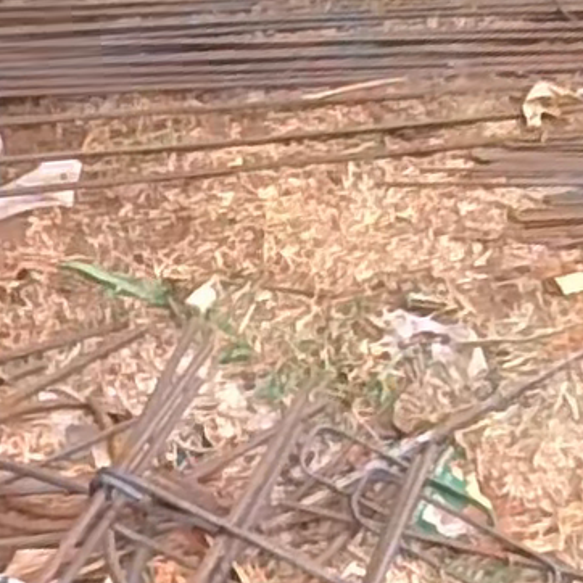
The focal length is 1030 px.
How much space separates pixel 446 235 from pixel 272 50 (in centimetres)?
72.7

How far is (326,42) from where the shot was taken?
2.287m

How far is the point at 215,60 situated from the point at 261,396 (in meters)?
1.009

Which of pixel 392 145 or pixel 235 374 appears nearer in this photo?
pixel 235 374

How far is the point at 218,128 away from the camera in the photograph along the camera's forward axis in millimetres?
1938

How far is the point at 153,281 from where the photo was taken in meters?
1.578

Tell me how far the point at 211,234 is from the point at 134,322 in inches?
9.30

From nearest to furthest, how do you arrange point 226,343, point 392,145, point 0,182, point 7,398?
point 7,398 → point 226,343 → point 0,182 → point 392,145

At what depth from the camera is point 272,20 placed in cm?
233.1

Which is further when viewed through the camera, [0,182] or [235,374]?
[0,182]

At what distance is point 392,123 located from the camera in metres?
2.027

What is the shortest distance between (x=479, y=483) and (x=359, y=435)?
0.532 ft

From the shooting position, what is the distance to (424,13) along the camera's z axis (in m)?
2.445

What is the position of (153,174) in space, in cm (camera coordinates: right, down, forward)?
(-24.2, -20.4, 180.0)

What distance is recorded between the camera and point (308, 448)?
1.321 meters

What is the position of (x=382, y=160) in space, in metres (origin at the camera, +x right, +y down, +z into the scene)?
(0.164, -0.239, 1.909)

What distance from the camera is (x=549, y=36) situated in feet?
7.917

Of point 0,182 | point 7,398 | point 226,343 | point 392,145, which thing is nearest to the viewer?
point 7,398

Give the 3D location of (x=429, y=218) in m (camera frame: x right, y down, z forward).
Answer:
(0.229, -0.122, 1.750)

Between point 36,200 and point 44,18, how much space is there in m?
0.654

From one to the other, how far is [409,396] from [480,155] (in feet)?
2.284

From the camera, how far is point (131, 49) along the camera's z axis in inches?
85.68
